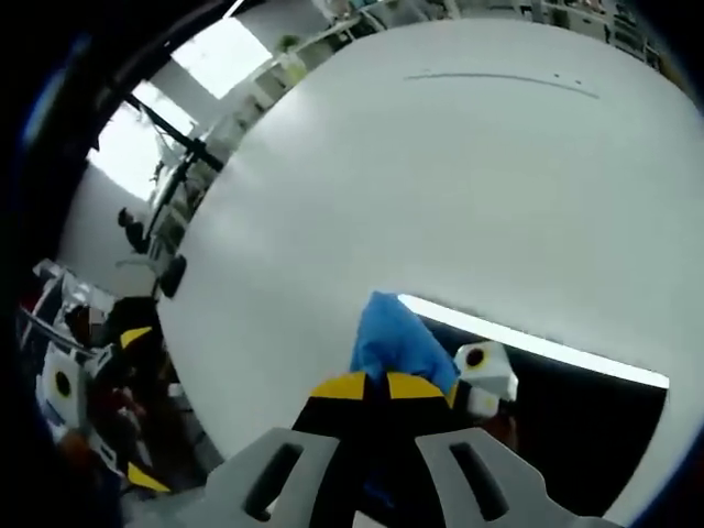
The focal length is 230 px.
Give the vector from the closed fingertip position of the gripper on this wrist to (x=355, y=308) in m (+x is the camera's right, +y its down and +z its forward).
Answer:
(-0.017, -0.027, 0.039)

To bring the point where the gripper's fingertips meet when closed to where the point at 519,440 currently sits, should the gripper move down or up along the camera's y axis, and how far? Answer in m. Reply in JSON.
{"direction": "down", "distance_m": 0.041}

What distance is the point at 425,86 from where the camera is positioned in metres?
0.24

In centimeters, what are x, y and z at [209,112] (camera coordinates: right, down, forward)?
(-281.3, -285.2, 278.4)

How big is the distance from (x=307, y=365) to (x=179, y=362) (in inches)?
11.59

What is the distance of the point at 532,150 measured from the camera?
0.470 feet

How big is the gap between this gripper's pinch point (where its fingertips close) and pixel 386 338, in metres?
0.02

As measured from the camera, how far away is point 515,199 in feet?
0.46

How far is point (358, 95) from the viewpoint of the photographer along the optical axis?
31.1cm

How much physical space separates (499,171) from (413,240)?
0.313ft

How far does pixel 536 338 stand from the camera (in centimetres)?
10.2

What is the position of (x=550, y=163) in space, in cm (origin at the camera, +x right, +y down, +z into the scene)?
(15.6, -8.9, 13.2)

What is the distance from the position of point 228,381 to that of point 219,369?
0.03 meters

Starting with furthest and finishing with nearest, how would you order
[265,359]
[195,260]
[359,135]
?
[195,260] > [359,135] > [265,359]

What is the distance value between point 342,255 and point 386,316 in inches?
3.10

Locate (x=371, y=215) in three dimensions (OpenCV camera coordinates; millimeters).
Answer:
(6, -46, 193)

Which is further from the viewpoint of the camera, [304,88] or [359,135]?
[304,88]

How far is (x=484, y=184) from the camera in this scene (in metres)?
0.15

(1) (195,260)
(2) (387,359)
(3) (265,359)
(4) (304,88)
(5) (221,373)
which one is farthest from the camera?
(4) (304,88)

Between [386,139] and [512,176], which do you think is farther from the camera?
[386,139]

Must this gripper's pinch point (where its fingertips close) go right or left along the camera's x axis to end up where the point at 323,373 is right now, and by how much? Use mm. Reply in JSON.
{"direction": "left", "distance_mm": 41}

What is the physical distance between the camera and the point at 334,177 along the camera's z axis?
236 millimetres

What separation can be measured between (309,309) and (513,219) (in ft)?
0.56

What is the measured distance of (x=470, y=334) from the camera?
11.9cm

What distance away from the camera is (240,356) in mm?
205

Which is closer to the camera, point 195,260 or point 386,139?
point 386,139

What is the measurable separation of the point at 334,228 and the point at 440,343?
135mm
